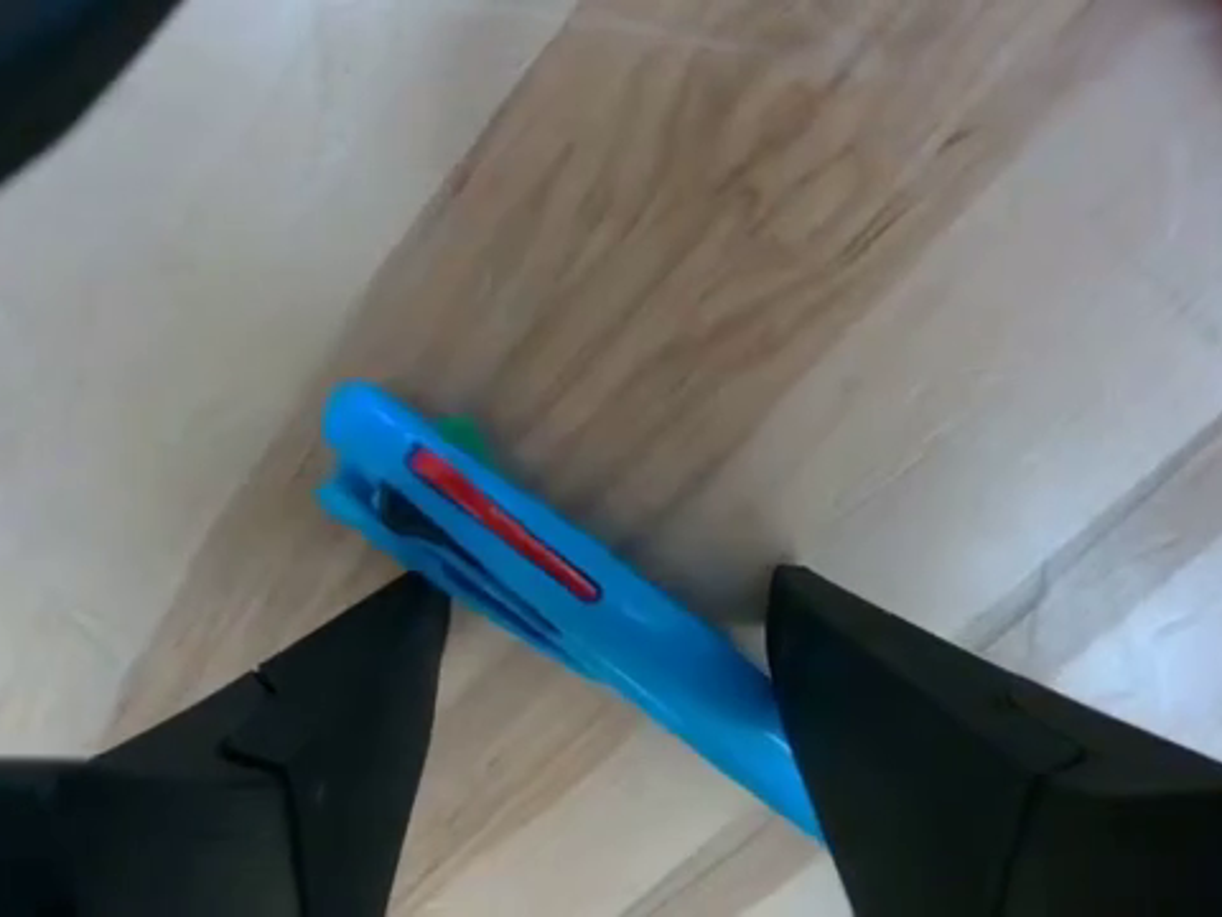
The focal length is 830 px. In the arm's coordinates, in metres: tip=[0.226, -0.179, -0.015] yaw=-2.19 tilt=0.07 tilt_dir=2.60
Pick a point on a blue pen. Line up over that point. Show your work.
Blue pen: at (548, 599)
Where the gripper would land: (605, 610)
Offset right in the picture ≈ -0.008 m
Offset up in the picture ≈ 0.009 m
Picture right, in the arm's axes = (cos(yaw), sin(yaw)) = (cos(-2.19), sin(-2.19)) = (-0.580, -0.814)
Picture up, in the arm's axes = (-sin(yaw), cos(yaw)) = (0.814, -0.580)
Move = offset right · picture right + offset up · picture up = -0.008 · (-0.580, -0.814) + 0.009 · (0.814, -0.580) = (0.012, 0.001) m
Goal = tip + move = (0.226, -0.179) + (0.012, 0.001) = (0.238, -0.178) m
Distance to move = √(0.012² + 0.001²) = 0.012 m
Lined up before moving (within 0.02 m)? 0.012 < 0.02, so yes
